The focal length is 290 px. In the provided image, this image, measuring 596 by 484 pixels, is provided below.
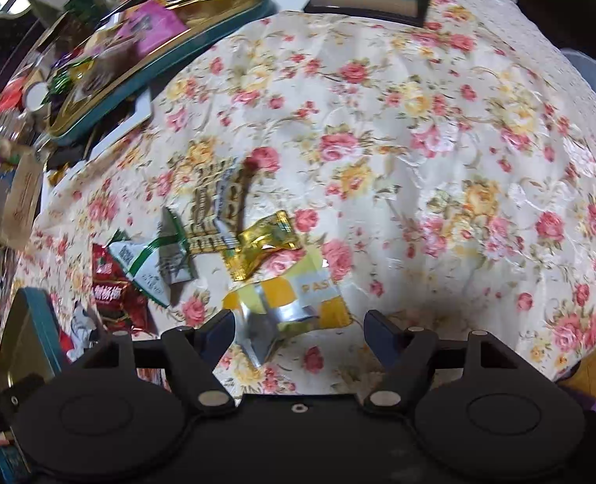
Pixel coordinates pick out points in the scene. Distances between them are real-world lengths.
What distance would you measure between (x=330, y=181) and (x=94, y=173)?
25.6 centimetres

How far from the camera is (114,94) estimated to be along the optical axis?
0.751 ft

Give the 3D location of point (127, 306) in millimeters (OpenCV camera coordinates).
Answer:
(-135, 51, 198)

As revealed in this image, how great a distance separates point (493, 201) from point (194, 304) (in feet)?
0.722

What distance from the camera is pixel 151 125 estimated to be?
24.9cm

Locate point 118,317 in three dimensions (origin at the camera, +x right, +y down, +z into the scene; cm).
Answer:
(-14.1, 5.9, 19.3)

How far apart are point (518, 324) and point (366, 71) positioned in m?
0.216

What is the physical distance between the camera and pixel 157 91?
25.0 centimetres

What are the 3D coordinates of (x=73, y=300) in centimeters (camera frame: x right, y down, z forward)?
(-25.0, 6.4, 24.9)

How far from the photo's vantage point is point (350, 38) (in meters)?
0.209

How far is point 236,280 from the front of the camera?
0.194m

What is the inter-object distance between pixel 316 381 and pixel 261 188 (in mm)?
136

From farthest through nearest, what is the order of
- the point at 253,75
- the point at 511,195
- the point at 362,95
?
the point at 253,75 → the point at 362,95 → the point at 511,195

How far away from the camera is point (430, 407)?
0.049m

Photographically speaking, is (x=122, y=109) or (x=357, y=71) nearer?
(x=357, y=71)

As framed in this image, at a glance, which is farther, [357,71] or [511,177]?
[357,71]

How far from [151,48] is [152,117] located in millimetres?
77

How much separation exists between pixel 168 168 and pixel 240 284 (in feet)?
0.420

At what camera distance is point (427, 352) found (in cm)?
7.5

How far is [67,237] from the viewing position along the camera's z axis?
268mm

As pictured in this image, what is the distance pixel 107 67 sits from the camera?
0.194 m

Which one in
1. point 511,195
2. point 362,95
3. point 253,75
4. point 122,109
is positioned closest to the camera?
point 511,195

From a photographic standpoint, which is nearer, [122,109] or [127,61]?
[127,61]
